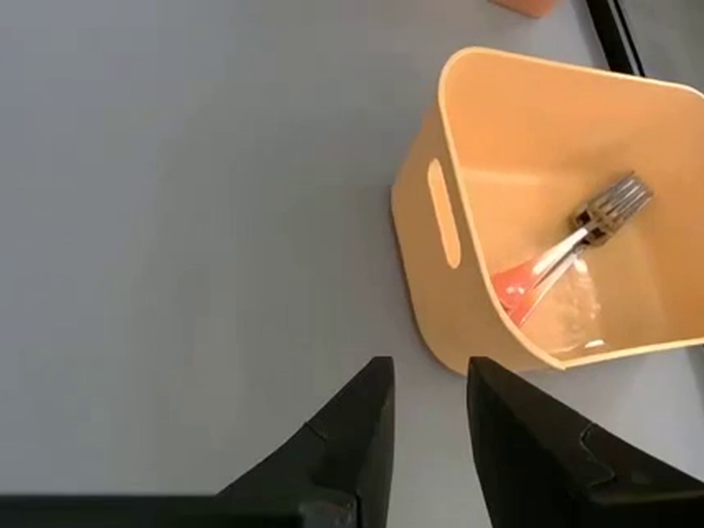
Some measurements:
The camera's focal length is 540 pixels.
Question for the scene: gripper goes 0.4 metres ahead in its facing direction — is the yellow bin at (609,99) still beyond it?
no
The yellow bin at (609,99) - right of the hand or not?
yes
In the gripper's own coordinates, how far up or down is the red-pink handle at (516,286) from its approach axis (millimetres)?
The gripper should go 37 millimetres down.
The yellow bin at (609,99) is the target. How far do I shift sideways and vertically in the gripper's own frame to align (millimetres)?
It's 106 millimetres right and 52 millimetres up in the gripper's frame.
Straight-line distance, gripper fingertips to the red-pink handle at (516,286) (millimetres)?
It's 176 millimetres.
